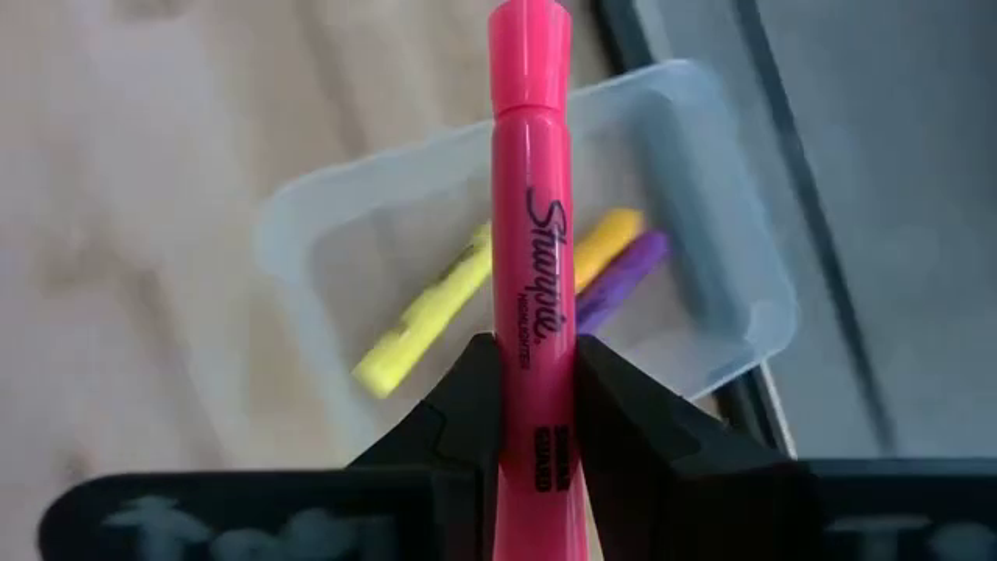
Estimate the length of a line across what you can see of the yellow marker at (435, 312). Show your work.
Actual size ≈ 1.7 cm
Opposite edges: (419, 297), (448, 323)
Size in pixels = √((448 − 419)² + (323 − 297)²) = 39 px
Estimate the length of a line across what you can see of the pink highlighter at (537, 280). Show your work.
Actual size ≈ 1.5 cm
Opposite edges: (495, 280), (573, 280)
Size in pixels = 573 − 495 = 78 px
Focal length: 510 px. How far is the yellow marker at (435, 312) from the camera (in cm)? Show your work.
Distance from the camera = focal length × actual size / size in pixels = 510 × 1.7 / 39 = 22.2 cm
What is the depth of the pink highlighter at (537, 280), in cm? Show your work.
Distance from the camera = focal length × actual size / size in pixels = 510 × 1.5 / 78 = 9.8 cm
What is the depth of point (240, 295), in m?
0.21
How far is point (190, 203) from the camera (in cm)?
20.6
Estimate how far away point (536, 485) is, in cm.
9.0
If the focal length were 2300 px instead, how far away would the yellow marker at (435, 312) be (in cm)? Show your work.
Distance from the camera = focal length × actual size / size in pixels = 2300 × 1.7 / 39 = 100.3 cm
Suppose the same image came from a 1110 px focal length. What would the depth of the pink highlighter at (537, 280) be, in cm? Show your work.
Distance from the camera = focal length × actual size / size in pixels = 1110 × 1.5 / 78 = 21.3 cm
